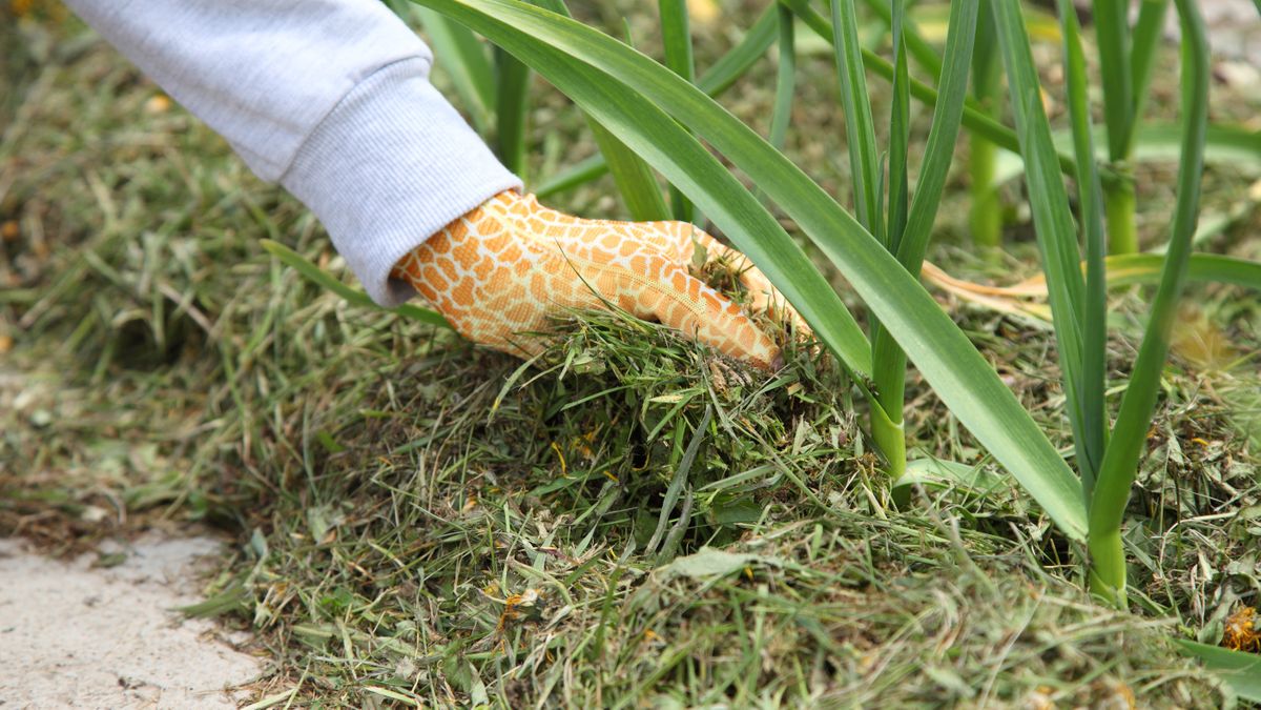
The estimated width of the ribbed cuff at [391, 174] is 0.092 meters.
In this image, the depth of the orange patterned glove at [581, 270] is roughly 0.691 meters.
